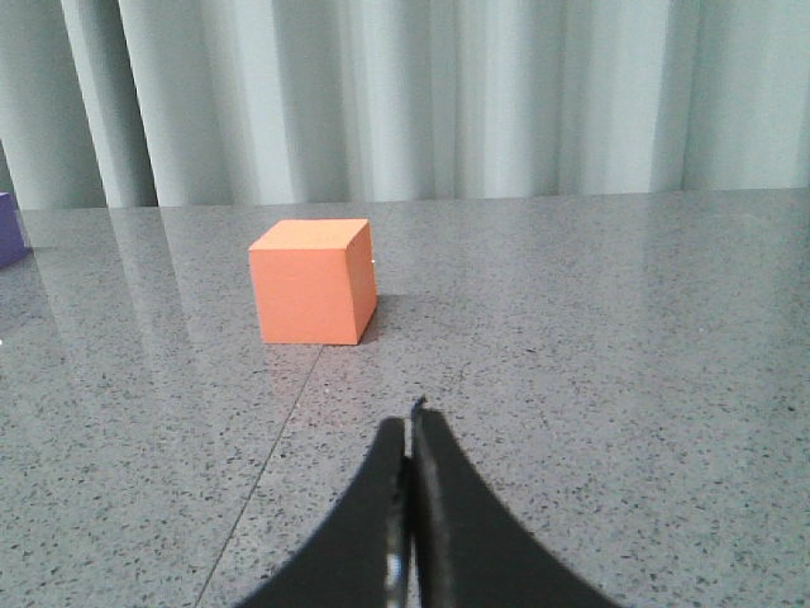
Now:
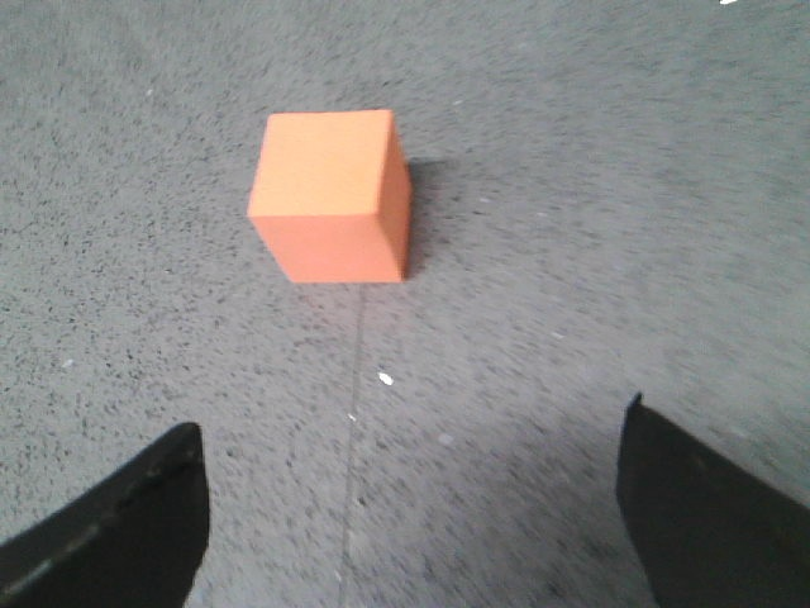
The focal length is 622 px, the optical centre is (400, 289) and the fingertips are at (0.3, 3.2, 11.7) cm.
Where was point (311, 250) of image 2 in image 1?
[289, 294]
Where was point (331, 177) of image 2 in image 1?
[317, 238]
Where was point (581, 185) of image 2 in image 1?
[510, 307]
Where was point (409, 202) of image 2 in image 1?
[373, 306]
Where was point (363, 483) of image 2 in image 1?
[288, 445]
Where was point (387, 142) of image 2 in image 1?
[363, 233]
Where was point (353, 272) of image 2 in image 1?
[318, 328]
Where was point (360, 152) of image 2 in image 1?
[341, 232]
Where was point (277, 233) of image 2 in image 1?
[266, 271]
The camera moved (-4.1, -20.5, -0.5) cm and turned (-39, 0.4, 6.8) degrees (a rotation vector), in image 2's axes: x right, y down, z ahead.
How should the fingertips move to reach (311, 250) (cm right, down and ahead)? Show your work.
Same point in image 1: (289, 294)
Lens distortion: small
Without the rotation = (289, 294) rotated by (39, -0.4, -6.8) degrees = (225, -185)
Shift in y = -185 - 250 = -435 px
Pixels from centre = -185 - 289 = -474 px
Depth = (focal length * move down - pixels from centre * move ahead) / shift = (622 * (-20.5) - (-474) * (-0.5)) / (-435) = (-12751 - 237) / (-435) = -12988 / (-435) = 29.9 cm
Right of the camera = (x - centre x) * depth / focal length = (311 - 400) * 29.9 / 622 = -4.3 cm
Down from the camera = (y - centre y) * depth / focal length = (250 - 289) * 29.9 / 622 = -1.9 cm
Offset = (right, down, depth) - fingertips = (-4.3, -1.9, 29.9) - (0.3, 3.2, 11.7) = (-4.6, -5.1, 18.2) cm
If I closed now, would that point be between the fingertips? no
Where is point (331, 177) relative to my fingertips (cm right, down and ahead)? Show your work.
Same point in image 1: (317, 238)
Lens distortion: small
Without the rotation = (317, 238) rotated by (39, -0.4, -6.8) degrees = (241, -287)
Shift in y = -287 - 177 = -464 px
Pixels from centre = -287 - 289 = -576 px
Depth = (focal length * move down - pixels from centre * move ahead) / shift = (622 * (-20.5) - (-576) * (-0.5)) / (-464) = (-12751 - 288) / (-464) = -13039 / (-464) = 28.1 cm
Right of the camera = (x - centre x) * depth / focal length = (331 - 400) * 28.1 / 622 = -3.1 cm
Down from the camera = (y - centre y) * depth / focal length = (177 - 289) * 28.1 / 622 = -5.1 cm
Offset = (right, down, depth) - fingertips = (-3.1, -5.1, 28.1) - (0.3, 3.2, 11.7) = (-3.4, -8.3, 16.4) cm
If I closed now, would that point be between the fingertips? no
